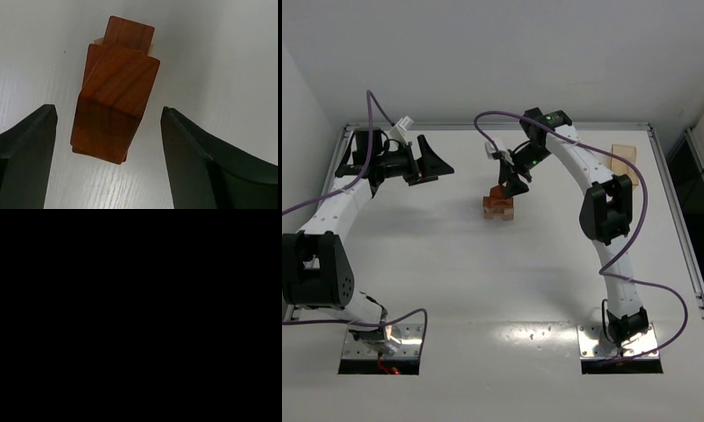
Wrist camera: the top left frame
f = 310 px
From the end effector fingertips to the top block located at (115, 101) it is 1.4 centimetres.
